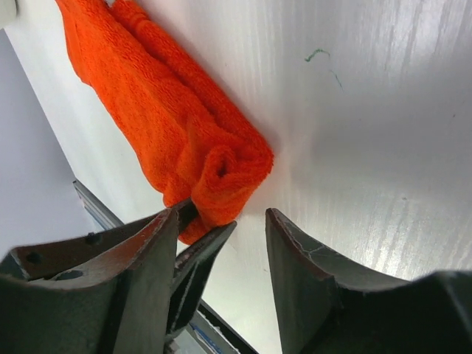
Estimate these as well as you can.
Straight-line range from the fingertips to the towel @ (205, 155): 3.8 cm.
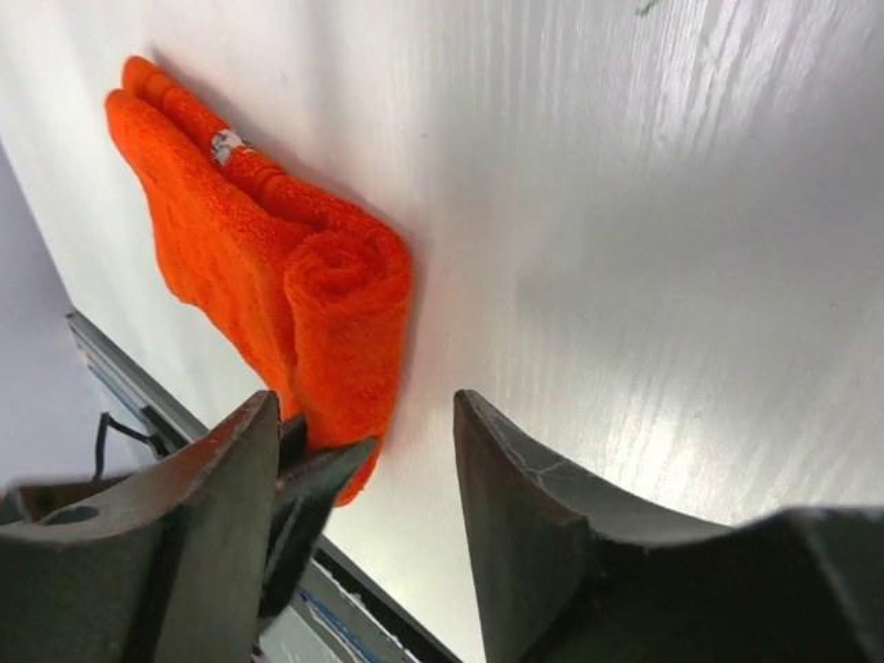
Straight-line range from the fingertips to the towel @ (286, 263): 6.8 cm.
